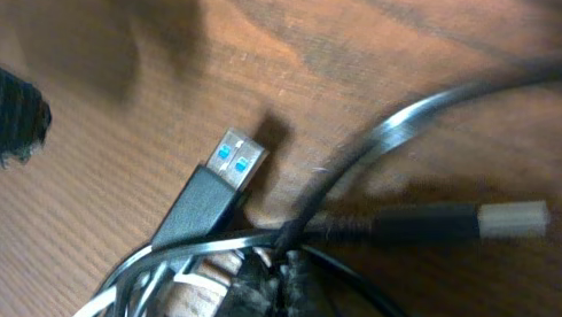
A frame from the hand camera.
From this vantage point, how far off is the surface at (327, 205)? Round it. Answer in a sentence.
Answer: The camera sees the surface at (327, 205) at a depth of 4 inches.
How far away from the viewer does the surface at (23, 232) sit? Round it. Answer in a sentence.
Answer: The camera sees the surface at (23, 232) at a depth of 6 inches.
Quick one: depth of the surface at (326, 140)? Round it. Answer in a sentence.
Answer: The z-distance from the camera to the surface at (326, 140) is 4 inches.
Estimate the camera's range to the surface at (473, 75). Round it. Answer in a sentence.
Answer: The range from the camera to the surface at (473, 75) is 4 inches.
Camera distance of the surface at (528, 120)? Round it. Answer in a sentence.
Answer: The distance between the lens and the surface at (528, 120) is 3 inches.
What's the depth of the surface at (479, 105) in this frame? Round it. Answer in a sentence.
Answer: The camera is separated from the surface at (479, 105) by 4 inches.
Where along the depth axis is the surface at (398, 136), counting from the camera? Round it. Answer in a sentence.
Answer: From the lens, the surface at (398, 136) is about 4 inches away.
